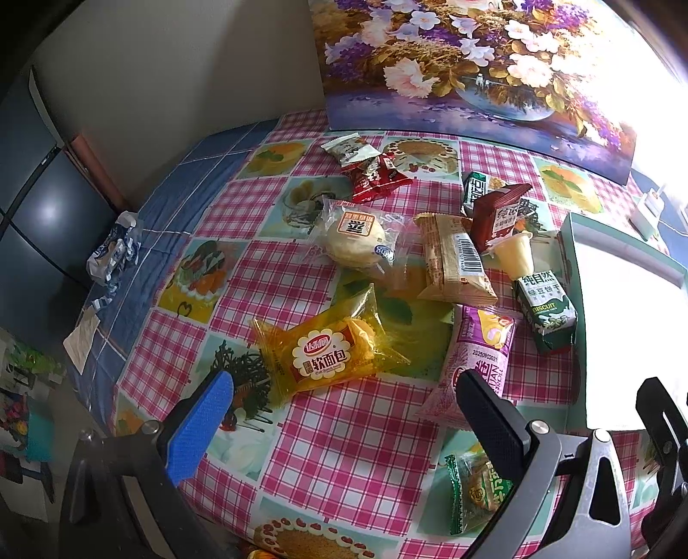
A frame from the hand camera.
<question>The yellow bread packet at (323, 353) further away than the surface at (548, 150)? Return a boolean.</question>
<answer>False</answer>
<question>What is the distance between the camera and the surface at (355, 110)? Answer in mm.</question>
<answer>About 379 millimeters.</answer>
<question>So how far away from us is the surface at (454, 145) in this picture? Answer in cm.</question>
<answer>The surface at (454, 145) sits about 33.7 centimeters away.</answer>
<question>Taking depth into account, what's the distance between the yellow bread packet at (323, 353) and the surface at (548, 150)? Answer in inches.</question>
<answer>That's roughly 18.5 inches.</answer>
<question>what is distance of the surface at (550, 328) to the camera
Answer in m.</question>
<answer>Roughly 0.154 meters.</answer>
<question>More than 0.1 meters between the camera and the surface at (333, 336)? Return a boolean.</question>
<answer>True</answer>
